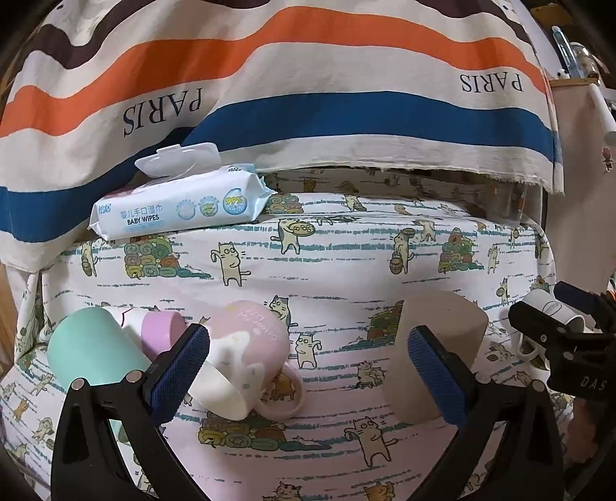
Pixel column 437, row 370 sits 3in from the camera.
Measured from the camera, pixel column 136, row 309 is 9in away.
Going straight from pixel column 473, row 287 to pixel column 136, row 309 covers 18in.
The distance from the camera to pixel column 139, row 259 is 9in.
